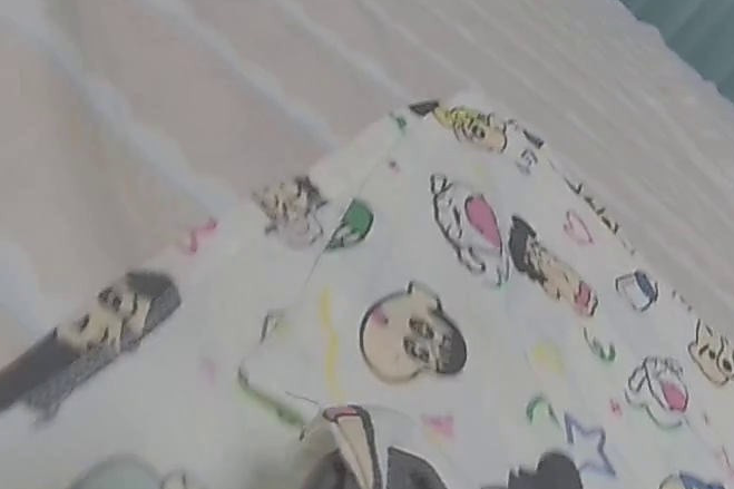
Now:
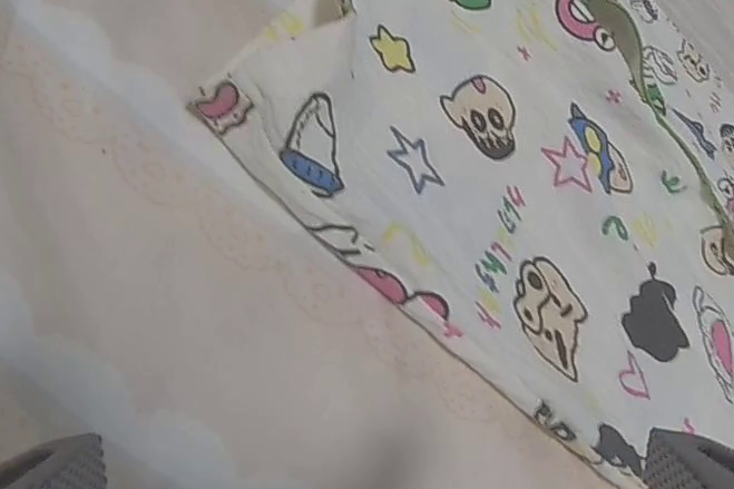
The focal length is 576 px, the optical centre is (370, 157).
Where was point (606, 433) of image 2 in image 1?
out of view
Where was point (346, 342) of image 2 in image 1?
out of view
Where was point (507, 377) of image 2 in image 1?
out of view
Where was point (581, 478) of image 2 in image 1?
out of view
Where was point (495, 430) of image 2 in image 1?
out of view
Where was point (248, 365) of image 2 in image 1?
out of view
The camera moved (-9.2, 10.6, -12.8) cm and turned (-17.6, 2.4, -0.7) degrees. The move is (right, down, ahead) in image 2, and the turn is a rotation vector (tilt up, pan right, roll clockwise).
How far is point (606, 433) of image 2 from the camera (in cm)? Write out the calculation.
Same point in image 1: out of view, so can't triangulate
Depth ≈ 19.3 cm
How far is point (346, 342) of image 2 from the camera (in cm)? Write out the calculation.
Same point in image 1: out of view, so can't triangulate
Depth ≈ 16.1 cm
